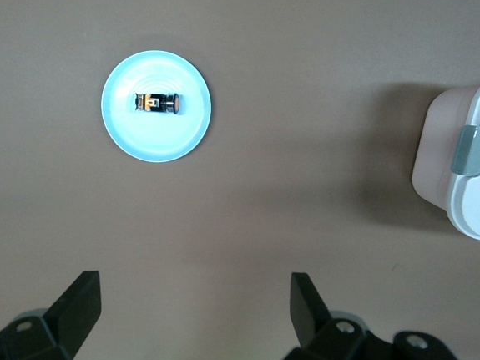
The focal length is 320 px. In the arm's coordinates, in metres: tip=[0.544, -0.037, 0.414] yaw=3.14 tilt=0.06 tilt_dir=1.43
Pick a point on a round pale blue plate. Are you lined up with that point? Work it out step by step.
Round pale blue plate: pixel (150, 135)
Where the gripper would land: (211, 169)
Gap right in the image ≈ -0.105 m
Gap up in the image ≈ 0.062 m
Image right, in the arm's axes = (cos(yaw), sin(yaw)) = (cos(3.14), sin(3.14)) = (-1.000, 0.002)
Image up, in the arm's axes = (-sin(yaw), cos(yaw)) = (-0.002, -1.000)
Move = gap right · image right + gap up · image up = -0.105 · (-1.000, 0.002) + 0.062 · (-0.002, -1.000) = (0.105, -0.062) m
Target = tip + move = (0.544, -0.037) + (0.105, -0.062) = (0.649, -0.099) m
Length of the move = √(0.105² + (-0.062)²) = 0.122 m
Lined up (within 0.02 m)? 0.122 ≥ 0.02, so no
